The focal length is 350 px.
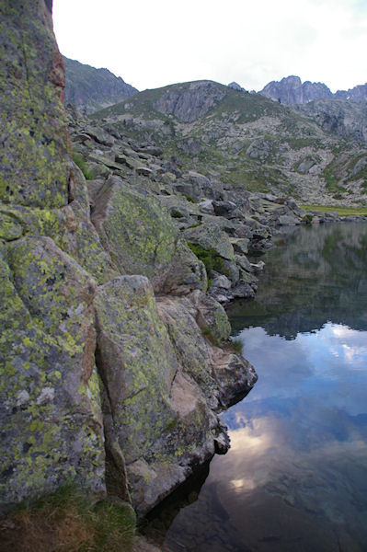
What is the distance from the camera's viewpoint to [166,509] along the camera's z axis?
8.98m

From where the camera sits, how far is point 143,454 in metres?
8.74

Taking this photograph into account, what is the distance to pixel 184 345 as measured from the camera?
1288 cm

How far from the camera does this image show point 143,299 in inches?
412

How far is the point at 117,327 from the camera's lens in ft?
30.2

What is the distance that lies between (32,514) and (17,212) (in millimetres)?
5747

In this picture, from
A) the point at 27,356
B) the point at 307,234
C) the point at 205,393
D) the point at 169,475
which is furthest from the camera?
the point at 307,234

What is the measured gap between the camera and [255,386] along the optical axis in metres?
15.8

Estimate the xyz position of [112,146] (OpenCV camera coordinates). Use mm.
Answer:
(-11107, -20267, 55125)

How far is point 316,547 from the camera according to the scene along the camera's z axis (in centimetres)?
823

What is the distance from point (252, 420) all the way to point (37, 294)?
993 cm

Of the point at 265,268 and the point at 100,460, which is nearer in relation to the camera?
the point at 100,460

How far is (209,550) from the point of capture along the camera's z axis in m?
7.98

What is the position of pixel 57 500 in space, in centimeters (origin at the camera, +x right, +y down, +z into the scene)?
(-226, 402, 630)

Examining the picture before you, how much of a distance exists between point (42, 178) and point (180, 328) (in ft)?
24.4

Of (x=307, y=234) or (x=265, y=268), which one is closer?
(x=265, y=268)

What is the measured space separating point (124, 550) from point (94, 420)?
229 cm

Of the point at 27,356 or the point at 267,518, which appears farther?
the point at 267,518

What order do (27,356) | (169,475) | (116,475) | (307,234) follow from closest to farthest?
(27,356) → (116,475) → (169,475) → (307,234)

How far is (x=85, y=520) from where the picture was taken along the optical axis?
6.28 m

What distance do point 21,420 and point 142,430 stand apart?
3369 millimetres

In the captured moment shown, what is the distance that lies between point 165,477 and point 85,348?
4.35m

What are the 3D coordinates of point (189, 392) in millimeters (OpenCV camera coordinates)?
(206, 3724, 11250)
